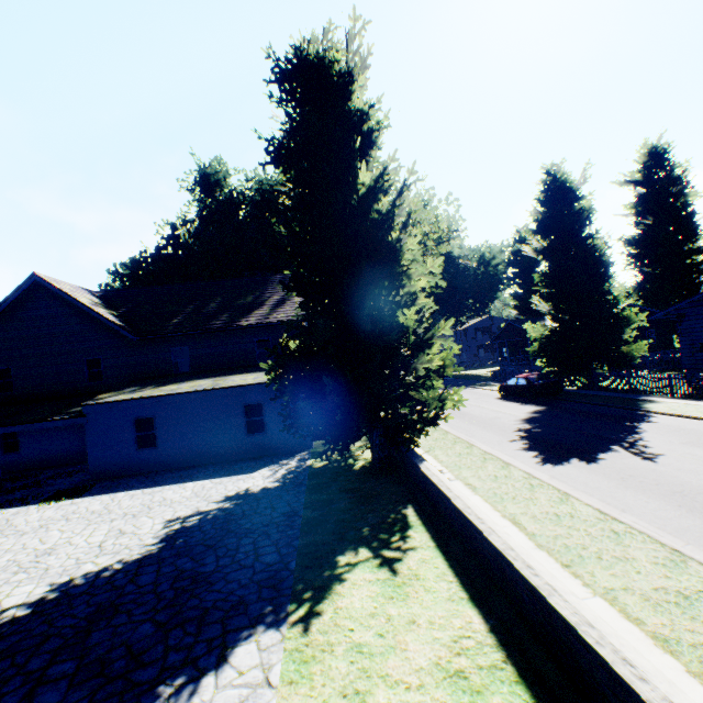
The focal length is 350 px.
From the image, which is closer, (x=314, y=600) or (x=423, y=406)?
(x=314, y=600)

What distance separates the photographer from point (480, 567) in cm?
602

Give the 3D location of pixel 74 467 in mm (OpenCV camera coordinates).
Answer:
(-15251, 6372, 19328)

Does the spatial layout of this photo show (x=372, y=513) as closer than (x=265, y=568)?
No

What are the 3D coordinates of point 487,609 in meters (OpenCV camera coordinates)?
(2.00, 3.80, 5.18)

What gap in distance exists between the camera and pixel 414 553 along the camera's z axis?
22.6 ft

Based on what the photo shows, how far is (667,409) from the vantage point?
51.6ft

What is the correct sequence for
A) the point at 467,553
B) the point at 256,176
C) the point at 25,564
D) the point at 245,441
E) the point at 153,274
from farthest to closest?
the point at 256,176, the point at 153,274, the point at 245,441, the point at 25,564, the point at 467,553

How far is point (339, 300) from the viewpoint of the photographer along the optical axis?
480 inches

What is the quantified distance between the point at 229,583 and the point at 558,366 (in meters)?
23.7

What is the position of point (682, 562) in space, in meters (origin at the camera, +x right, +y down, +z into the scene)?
(5.19, 3.32, 5.51)

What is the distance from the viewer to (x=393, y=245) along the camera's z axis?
11297 millimetres

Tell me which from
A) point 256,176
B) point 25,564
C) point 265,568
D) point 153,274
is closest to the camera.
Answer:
point 265,568

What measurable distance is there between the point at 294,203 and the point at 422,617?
11298mm

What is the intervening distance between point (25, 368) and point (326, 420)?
20.9 metres

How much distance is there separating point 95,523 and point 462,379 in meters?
41.7

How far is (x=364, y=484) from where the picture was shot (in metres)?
11.0

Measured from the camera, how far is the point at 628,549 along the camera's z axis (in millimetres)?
6008

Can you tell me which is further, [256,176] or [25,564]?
[256,176]

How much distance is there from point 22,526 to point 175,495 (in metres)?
4.37

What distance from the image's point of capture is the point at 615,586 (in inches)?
204

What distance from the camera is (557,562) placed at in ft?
19.4

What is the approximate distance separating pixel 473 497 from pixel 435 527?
1731 mm
